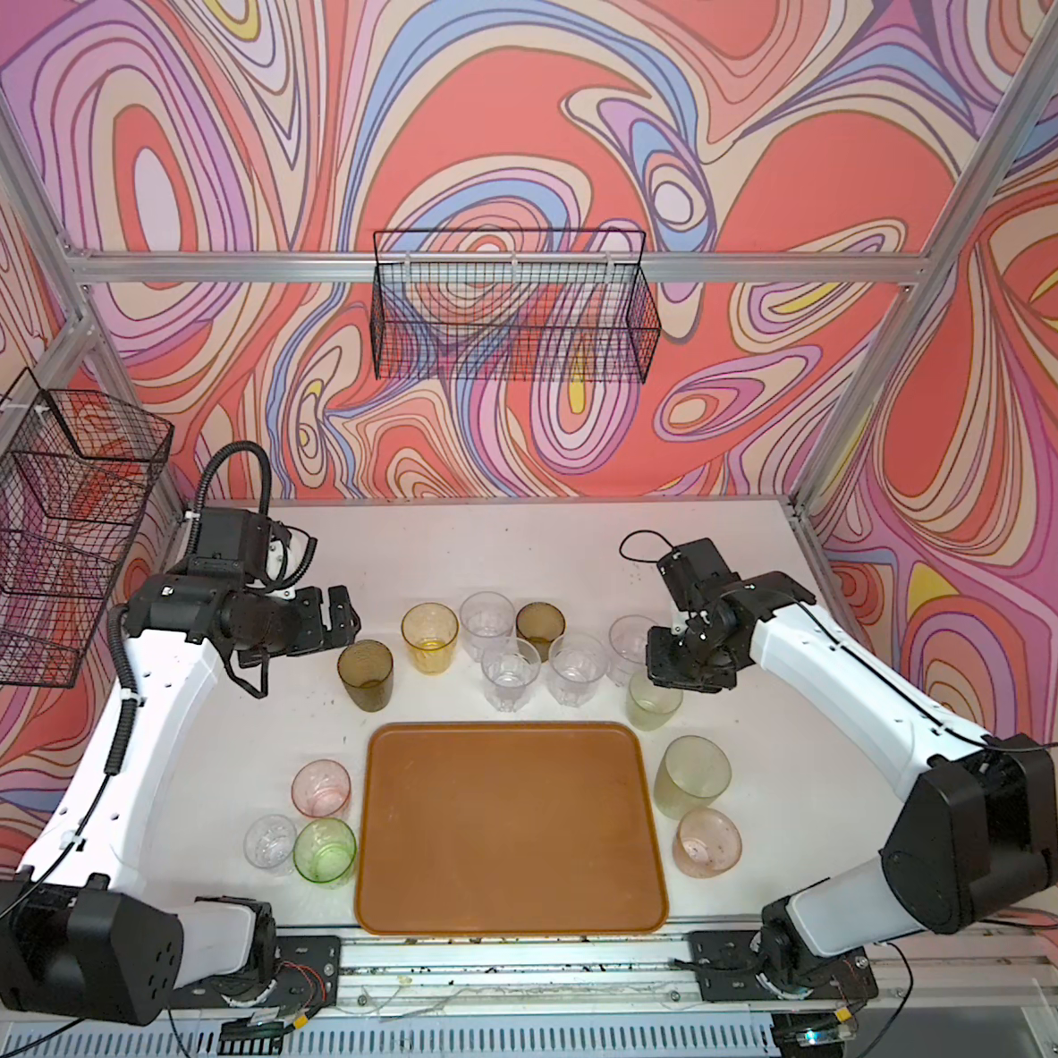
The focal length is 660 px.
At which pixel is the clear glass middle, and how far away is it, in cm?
(578, 662), 96.9 cm
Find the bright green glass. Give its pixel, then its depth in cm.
(324, 851), 83.4 cm
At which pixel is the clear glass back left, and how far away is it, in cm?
(486, 619), 103.9 cm
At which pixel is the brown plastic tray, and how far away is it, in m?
(471, 828), 0.855 m
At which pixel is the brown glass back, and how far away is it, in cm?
(542, 623), 99.3 cm
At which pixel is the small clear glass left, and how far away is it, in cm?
(270, 840), 81.6 cm
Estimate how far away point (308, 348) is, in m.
1.029
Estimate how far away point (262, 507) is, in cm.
68.1
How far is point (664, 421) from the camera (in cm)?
115.0
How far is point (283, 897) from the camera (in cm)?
82.2
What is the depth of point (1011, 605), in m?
0.794
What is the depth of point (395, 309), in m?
0.995
